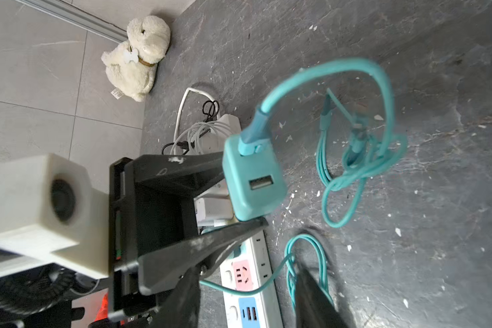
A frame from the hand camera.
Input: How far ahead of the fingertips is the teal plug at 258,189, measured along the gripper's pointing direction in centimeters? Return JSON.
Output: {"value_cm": 3.2}
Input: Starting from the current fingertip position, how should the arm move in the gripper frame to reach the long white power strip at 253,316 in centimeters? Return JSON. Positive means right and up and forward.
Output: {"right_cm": 1.0, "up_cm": -21.5, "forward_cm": 10.2}
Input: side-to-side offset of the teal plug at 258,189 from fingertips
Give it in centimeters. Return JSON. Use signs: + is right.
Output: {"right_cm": 0.7}
